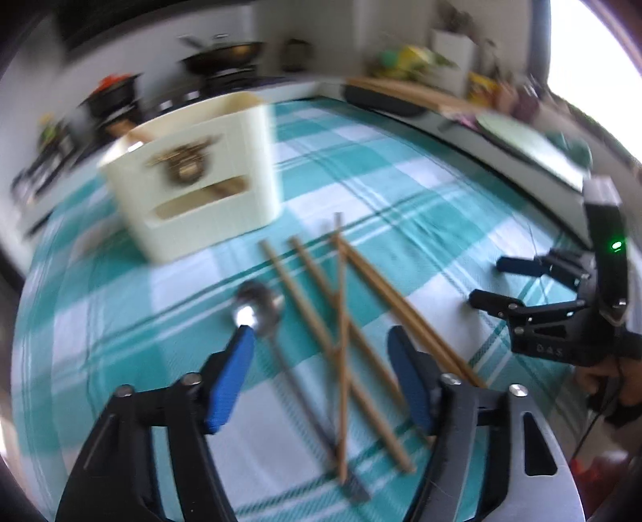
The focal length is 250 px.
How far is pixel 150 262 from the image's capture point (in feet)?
0.750

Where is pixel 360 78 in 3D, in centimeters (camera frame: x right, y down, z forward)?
(11.5, -52.3, 54.1)

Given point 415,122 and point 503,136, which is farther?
point 415,122

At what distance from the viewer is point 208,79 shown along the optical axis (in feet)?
2.043

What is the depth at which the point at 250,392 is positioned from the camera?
0.150 metres

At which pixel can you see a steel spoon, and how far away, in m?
(259, 311), 0.176 m

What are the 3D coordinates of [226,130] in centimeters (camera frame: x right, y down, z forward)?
(-7.3, -10.6, 16.3)

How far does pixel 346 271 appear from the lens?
0.215 meters

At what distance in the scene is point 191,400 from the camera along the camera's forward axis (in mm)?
61

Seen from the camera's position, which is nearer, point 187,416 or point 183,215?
point 187,416

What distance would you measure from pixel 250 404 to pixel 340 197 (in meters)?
0.236

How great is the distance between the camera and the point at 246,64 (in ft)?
2.042

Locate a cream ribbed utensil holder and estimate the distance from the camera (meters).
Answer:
(193, 189), 0.185 meters

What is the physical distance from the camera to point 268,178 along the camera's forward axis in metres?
0.219

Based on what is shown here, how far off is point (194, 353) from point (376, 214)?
22.5cm

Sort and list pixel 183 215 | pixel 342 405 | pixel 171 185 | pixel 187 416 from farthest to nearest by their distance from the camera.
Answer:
pixel 183 215, pixel 171 185, pixel 342 405, pixel 187 416

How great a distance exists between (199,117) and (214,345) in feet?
0.837

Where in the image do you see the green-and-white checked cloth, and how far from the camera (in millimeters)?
(401, 193), 291 millimeters

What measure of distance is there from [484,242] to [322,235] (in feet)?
0.604

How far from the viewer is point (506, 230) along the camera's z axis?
0.249 meters
